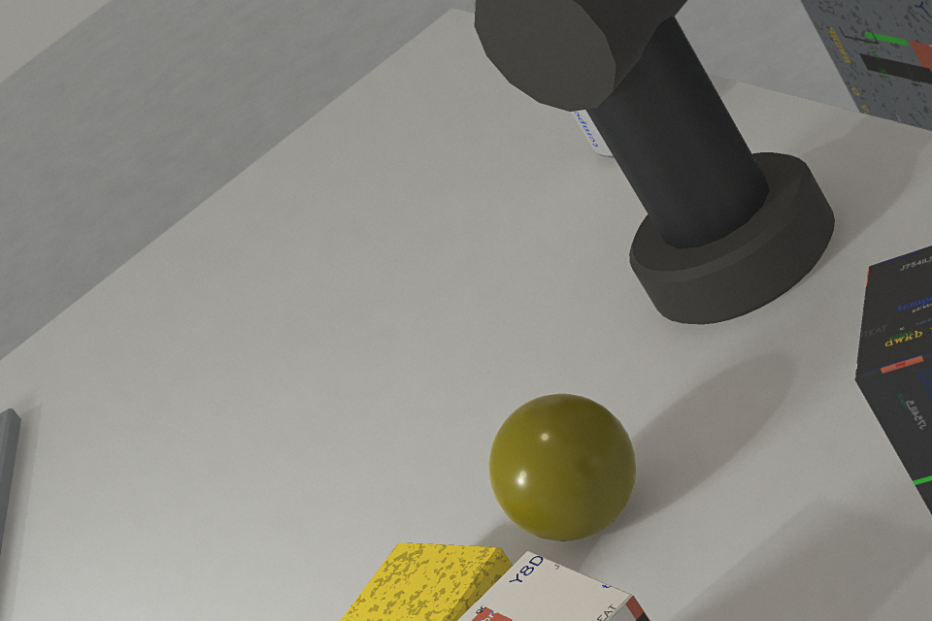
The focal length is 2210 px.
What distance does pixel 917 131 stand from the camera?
1.14m

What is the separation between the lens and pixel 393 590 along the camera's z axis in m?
1.00

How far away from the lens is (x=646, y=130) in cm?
105.9

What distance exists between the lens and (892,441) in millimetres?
697

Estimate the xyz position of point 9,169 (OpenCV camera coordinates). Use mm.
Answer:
(-978, -303, 4734)

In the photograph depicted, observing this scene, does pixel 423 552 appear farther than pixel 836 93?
No

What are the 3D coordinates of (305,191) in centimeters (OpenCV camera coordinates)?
(-11.0, -8.2, 151.6)

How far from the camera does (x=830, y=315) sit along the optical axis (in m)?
1.05

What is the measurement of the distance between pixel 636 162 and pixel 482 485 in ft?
0.58

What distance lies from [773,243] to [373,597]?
0.26m

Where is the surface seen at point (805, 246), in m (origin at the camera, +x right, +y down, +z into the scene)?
(0.166, -0.031, 1.081)

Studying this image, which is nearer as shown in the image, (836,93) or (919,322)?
(919,322)

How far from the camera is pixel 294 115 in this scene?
4078 mm

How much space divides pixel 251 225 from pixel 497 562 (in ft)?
1.92

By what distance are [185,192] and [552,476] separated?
315.2 cm

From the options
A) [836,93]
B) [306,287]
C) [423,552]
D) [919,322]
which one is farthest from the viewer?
[836,93]

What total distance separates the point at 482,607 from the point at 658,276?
27.1cm

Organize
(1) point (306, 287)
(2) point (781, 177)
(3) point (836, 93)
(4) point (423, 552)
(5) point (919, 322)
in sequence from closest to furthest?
(5) point (919, 322) → (4) point (423, 552) → (2) point (781, 177) → (1) point (306, 287) → (3) point (836, 93)

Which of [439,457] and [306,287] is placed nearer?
[439,457]

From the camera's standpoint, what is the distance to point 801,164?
43.63 inches

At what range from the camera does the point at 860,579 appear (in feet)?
2.90

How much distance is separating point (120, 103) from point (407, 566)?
378.8cm

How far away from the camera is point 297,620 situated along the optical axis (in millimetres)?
1082
